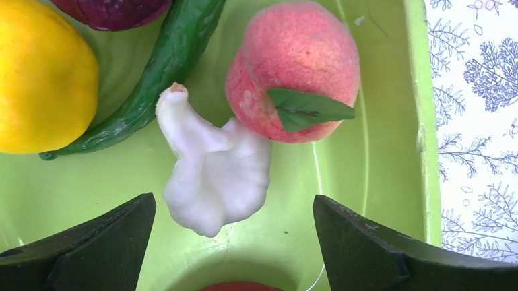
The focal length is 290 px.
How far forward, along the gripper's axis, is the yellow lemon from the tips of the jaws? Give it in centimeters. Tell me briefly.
3.2 centimeters in the pointing direction.
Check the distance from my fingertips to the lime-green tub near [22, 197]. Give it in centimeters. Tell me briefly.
14.9 centimeters away.
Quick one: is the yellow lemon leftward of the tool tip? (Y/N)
Y.
